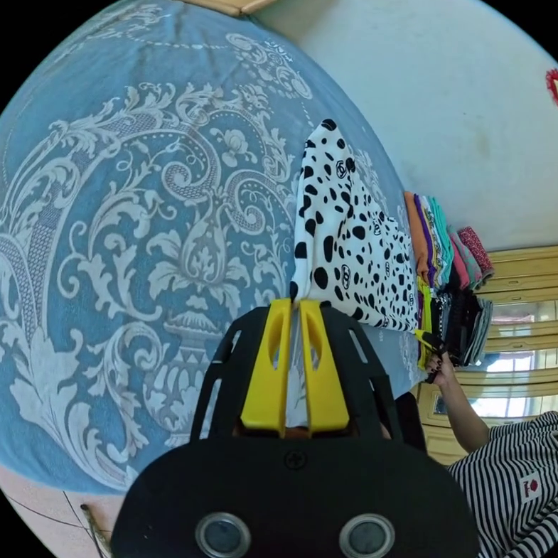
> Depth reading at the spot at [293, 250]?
about 32.4 cm
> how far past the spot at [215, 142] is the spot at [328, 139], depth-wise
about 15.9 cm
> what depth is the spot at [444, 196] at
about 121.7 cm
